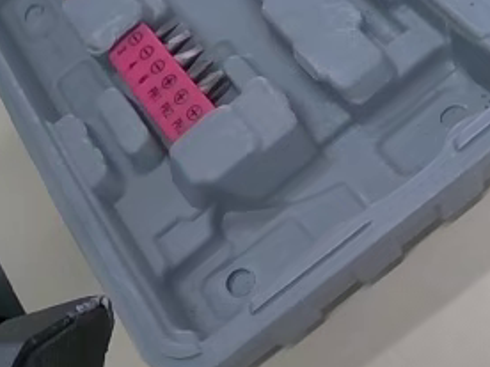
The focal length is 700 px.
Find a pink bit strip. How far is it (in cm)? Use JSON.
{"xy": [174, 101], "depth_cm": 20.1}
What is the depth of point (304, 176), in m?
0.187
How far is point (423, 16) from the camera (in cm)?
18.4
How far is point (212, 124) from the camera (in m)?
0.192
